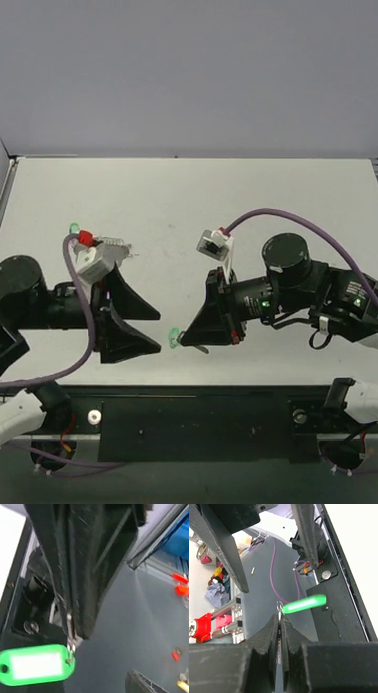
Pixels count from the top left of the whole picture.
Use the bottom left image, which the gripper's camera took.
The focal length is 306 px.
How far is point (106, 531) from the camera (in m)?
0.172
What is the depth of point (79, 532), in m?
0.149
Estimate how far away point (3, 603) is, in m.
0.601
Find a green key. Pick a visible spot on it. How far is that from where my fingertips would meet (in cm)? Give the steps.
Where the fingertips would meet: at (56, 674), depth ≈ 14.9 cm
Green key: at (33, 665), depth ≈ 17.0 cm
Ahead = object depth - fingertip depth = 17.0 - 14.9 = 2.1 cm
Right of the fingertips ≈ -1.3 cm
Down from the fingertips ≈ -0.3 cm
Straight-line distance = √(ahead² + right² + down²) = √(2.1² + (-1.3)² + (-0.3)²) = 2.5 cm
